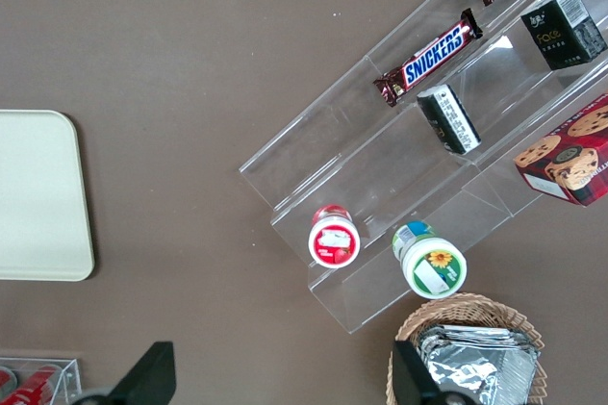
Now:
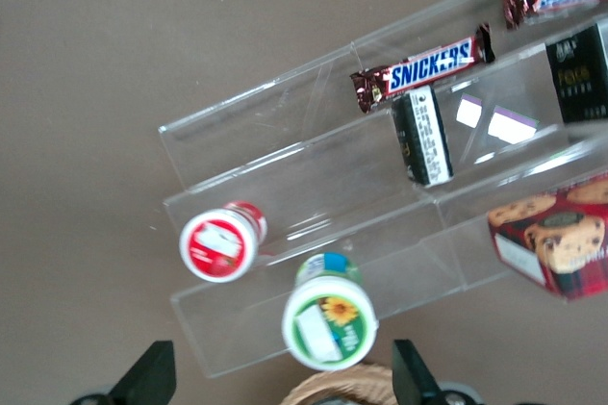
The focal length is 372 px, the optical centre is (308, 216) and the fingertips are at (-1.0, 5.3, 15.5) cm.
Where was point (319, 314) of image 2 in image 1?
[428, 265]
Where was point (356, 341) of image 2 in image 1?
[456, 274]
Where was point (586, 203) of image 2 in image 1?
[581, 135]
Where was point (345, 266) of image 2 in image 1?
[425, 228]
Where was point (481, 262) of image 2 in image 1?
[519, 194]
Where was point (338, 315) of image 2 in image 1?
[440, 261]
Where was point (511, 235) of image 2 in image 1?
[535, 172]
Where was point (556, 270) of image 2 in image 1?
[572, 188]
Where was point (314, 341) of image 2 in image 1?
[429, 282]
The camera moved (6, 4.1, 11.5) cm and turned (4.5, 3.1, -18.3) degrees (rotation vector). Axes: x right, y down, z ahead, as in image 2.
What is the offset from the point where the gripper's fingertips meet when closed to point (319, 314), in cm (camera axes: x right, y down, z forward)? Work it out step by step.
Same point in image 1: (428, 265)
Lens distortion: small
With the camera's turn undone = (428, 265) rotated by (-4.5, -3.1, 18.3) degrees = (382, 326)
Shift in x = 382 - 319 = 63 px
Pixels from centre = 382 - 308 = 74 px
Depth = (focal length * move right - pixels from centre * move ahead) / shift = (372 * 6 - 74 * 11.5) / 63 = (2232 - 851) / 63 = 1381 / 63 = 21.9 cm
Right of the camera = (x - centre x) * depth / focal length = (319 - 308) * 21.9 / 372 = 0.6 cm
Down from the camera = (y - centre y) * depth / focal length = (314 - 216) * 21.9 / 372 = 5.8 cm
From the fingertips = (right, down, depth) - fingertips = (0.6, 5.8, 21.9) - (-1.0, 5.3, 15.5) = (1.6, 0.5, 6.4) cm
Between the fingers? no
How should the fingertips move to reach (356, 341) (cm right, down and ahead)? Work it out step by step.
Same point in image 1: (456, 274)
Lens distortion: small
With the camera's turn undone = (456, 274) rotated by (-4.5, -3.1, 18.3) degrees = (406, 343)
Shift in x = 406 - 356 = 50 px
Pixels from centre = 406 - 308 = 98 px
Depth = (focal length * move right - pixels from centre * move ahead) / shift = (372 * 6 - 98 * 11.5) / 50 = (2232 - 1127) / 50 = 1105 / 50 = 22.1 cm
Right of the camera = (x - centre x) * depth / focal length = (356 - 308) * 22.1 / 372 = 2.9 cm
Down from the camera = (y - centre y) * depth / focal length = (341 - 216) * 22.1 / 372 = 7.4 cm
From the fingertips = (right, down, depth) - fingertips = (2.9, 7.4, 22.1) - (-1.0, 5.3, 15.5) = (3.9, 2.1, 6.6) cm
Between the fingers? no
